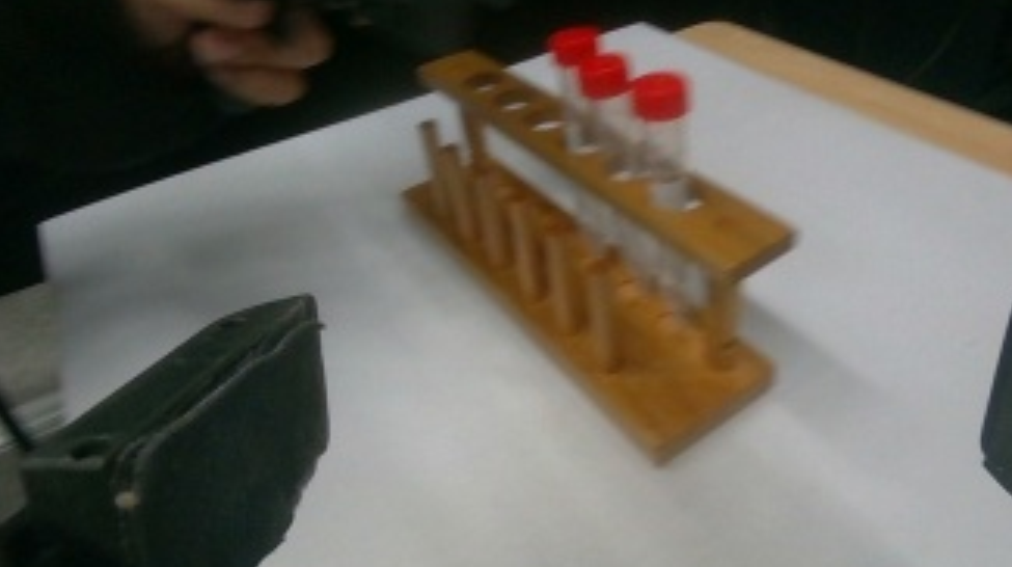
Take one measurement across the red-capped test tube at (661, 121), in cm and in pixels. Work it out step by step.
Actual size ≈ 5.0 cm
Edges: (659, 72), (667, 206)
Apparent size = √((667 - 659)² + (206 - 72)²) = 134 px
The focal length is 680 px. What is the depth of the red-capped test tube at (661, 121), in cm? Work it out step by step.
Depth = focal length × actual size / apparent size = 680 × 5.0 / 134 = 25.4 cm
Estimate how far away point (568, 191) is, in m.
0.433
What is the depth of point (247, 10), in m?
0.263
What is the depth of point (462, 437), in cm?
29.0
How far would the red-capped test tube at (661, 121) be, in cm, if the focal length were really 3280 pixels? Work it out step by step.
Depth = focal length × actual size / apparent size = 3280 × 5.0 / 134 = 122.4 cm
